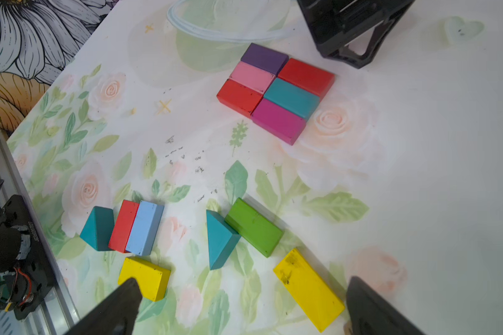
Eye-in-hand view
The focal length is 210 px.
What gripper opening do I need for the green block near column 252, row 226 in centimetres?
2.9 cm
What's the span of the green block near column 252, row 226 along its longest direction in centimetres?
6.0 cm
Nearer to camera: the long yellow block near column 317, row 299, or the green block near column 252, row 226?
The long yellow block
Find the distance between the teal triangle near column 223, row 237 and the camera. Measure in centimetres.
21.3 cm
